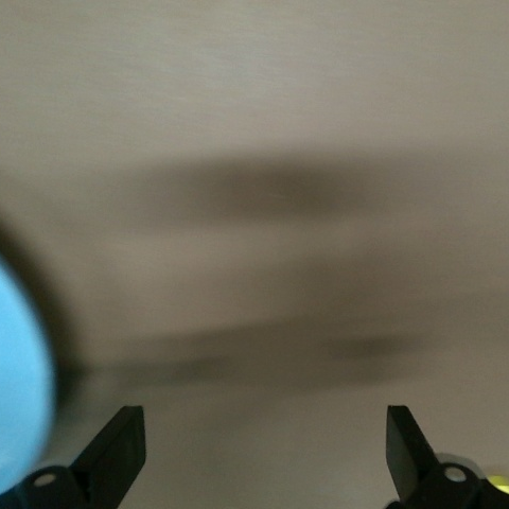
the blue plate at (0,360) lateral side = Left
